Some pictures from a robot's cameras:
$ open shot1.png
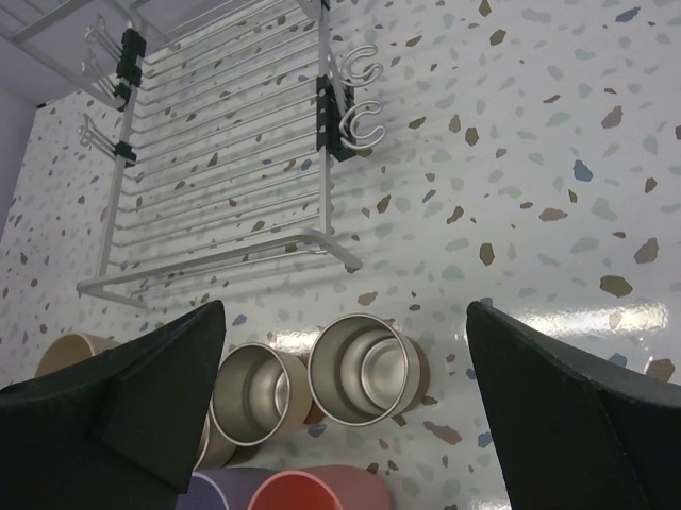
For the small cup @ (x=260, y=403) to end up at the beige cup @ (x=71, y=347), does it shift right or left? left
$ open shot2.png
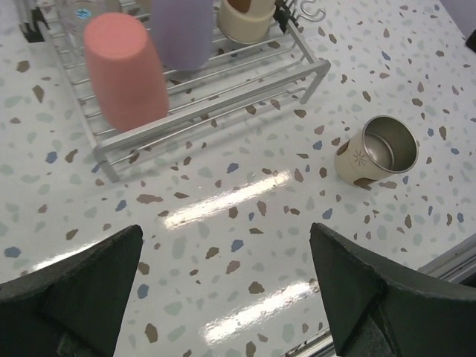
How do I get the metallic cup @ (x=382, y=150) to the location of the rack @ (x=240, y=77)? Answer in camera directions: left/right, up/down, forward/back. left by 201 mm, up by 113 mm, forward by 29 mm
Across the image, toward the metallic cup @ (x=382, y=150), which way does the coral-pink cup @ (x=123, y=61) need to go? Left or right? right
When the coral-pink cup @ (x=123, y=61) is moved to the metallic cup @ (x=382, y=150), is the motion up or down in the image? down
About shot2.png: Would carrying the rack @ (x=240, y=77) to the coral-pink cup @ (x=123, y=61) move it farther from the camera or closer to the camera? closer
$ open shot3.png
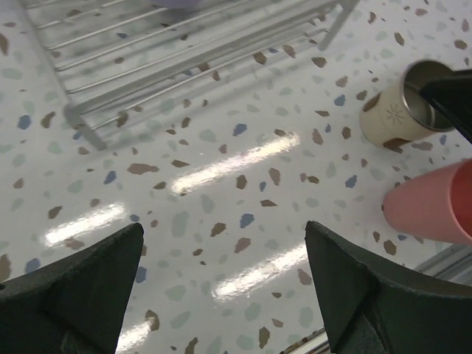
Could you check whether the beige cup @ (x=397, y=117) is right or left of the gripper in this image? right
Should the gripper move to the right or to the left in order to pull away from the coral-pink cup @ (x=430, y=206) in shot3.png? left
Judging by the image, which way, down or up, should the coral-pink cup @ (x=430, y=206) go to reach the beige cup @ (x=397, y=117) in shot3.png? up
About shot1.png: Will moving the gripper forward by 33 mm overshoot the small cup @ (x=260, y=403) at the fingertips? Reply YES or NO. NO
